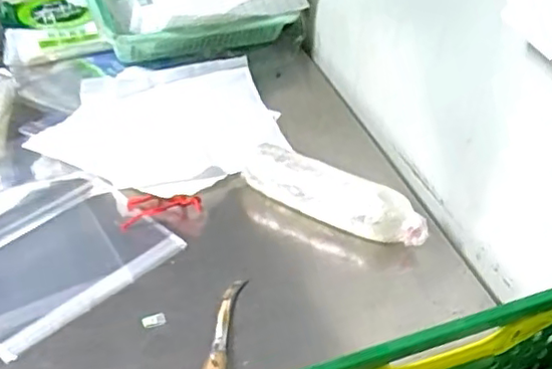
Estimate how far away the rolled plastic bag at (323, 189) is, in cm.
83.5
